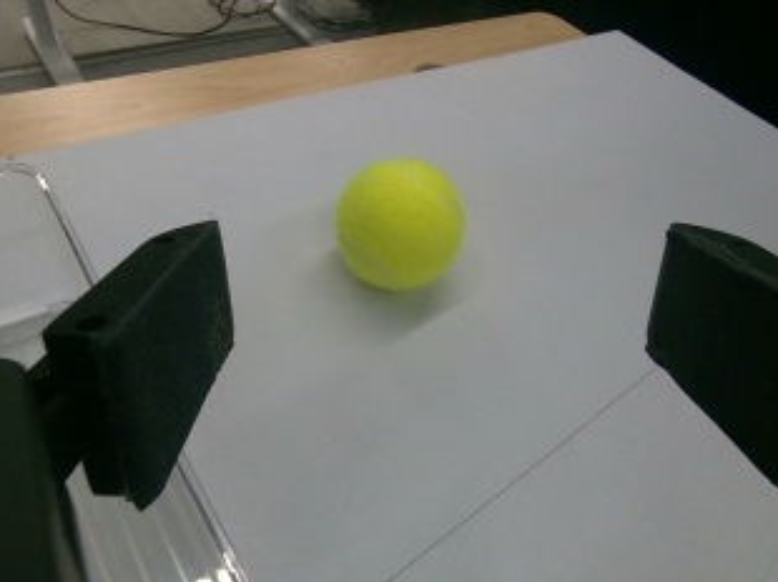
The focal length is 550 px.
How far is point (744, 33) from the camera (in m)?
0.99
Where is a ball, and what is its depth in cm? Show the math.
Pixel: (400, 224)
Endpoints: (400, 159), (400, 292)
Size in pixels = 292 - 159 = 133 px
Real size ~ 6.4 cm
Distance = focal length * real size / size in pixels = 550 * 6.4 / 133 = 26.5 cm
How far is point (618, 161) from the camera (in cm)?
42.9
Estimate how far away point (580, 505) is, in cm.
23.4
